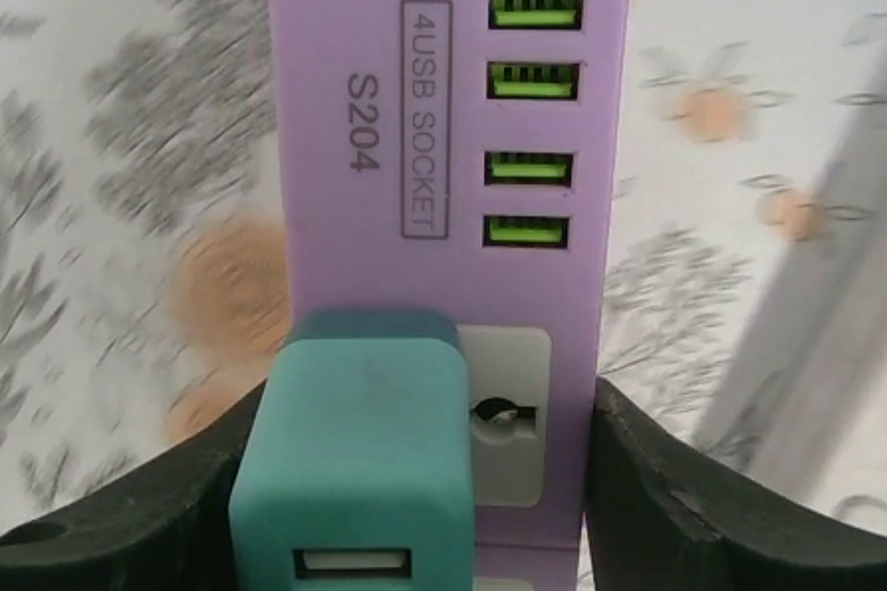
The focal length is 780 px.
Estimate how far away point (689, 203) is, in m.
0.200
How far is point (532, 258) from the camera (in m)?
0.117
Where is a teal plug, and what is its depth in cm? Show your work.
Location: (354, 496)
Edges: (233, 532), (473, 532)
Size in the image = 473 - 233 = 240 px
True size ≈ 2.6 cm
Depth = focal length * true size / size in the image = 780 * 2.6 / 240 = 8.4 cm
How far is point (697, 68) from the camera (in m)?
0.191
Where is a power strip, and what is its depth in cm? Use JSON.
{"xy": [451, 20], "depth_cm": 10.6}
